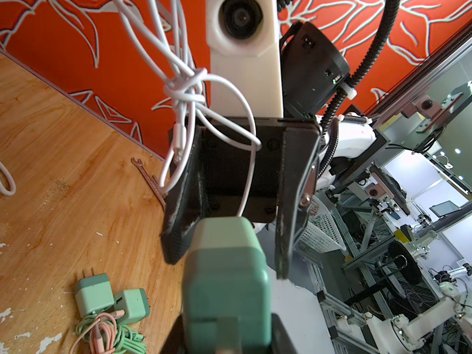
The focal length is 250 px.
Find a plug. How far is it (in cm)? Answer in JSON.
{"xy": [131, 300], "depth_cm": 37.2}
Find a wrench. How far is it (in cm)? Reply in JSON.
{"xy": [136, 161], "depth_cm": 62.8}
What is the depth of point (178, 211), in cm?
12.0
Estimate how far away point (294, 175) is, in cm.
12.7
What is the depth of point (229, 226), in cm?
9.0
